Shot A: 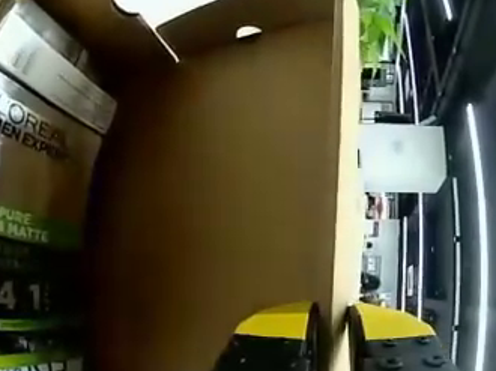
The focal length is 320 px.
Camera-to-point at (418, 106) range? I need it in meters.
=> 4.87
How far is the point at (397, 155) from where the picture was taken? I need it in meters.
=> 4.99
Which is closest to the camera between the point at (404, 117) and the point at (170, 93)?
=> point at (170, 93)
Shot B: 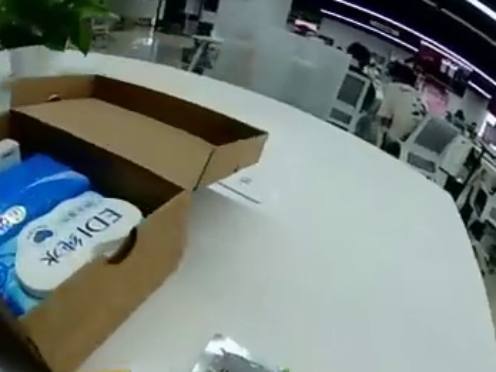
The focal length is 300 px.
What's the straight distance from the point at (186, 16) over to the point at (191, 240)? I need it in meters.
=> 6.04
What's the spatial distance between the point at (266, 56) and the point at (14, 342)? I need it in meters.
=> 1.09
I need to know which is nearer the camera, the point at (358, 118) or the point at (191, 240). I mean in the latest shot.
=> point at (191, 240)
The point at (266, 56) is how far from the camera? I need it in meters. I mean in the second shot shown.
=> 1.03
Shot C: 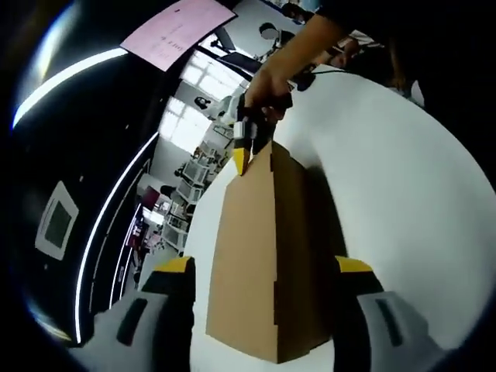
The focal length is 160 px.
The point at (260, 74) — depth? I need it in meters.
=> 0.28
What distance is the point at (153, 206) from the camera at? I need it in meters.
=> 2.96
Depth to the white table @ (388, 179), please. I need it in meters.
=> 0.16
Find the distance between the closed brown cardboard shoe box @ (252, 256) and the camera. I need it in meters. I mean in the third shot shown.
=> 0.17
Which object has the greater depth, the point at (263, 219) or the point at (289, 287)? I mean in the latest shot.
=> point at (263, 219)
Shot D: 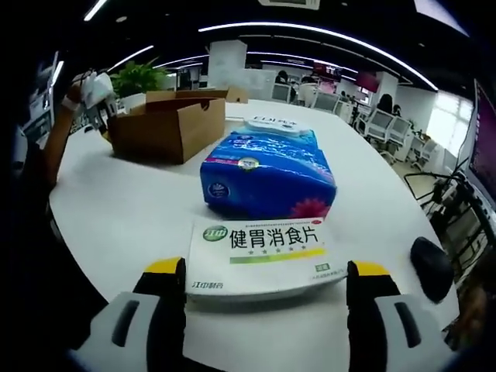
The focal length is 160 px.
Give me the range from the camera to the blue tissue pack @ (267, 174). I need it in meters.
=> 0.15
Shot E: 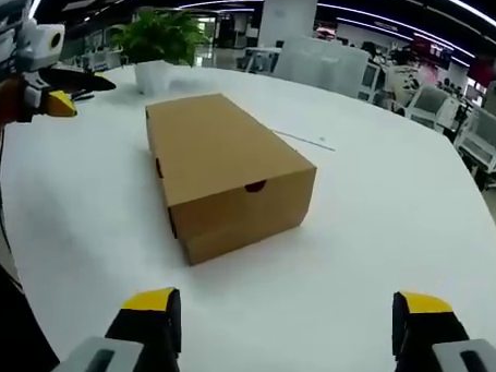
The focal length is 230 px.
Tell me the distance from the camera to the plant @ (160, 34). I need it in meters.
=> 0.63
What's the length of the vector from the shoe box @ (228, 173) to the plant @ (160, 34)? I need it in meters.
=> 0.72
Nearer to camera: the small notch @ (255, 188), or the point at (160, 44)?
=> small notch @ (255, 188)
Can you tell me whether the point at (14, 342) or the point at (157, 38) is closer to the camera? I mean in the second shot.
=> point at (14, 342)
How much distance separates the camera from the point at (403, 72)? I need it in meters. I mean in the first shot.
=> 5.03
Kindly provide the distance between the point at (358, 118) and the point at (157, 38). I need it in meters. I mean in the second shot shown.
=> 4.35
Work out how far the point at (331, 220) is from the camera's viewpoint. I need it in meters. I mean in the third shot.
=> 0.21
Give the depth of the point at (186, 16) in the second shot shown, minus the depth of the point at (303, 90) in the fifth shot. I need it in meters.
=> 4.29
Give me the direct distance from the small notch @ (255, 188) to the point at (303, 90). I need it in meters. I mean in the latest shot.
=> 0.80
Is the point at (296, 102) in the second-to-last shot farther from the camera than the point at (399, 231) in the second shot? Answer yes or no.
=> yes
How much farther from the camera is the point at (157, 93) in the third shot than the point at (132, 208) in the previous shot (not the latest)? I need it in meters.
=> 3.08
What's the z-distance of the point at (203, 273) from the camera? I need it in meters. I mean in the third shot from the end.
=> 0.50
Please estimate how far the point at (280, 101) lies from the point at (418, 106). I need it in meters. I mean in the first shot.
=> 5.70
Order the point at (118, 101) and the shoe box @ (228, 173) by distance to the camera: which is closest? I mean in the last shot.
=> shoe box @ (228, 173)
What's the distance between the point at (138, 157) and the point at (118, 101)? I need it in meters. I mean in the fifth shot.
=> 0.46
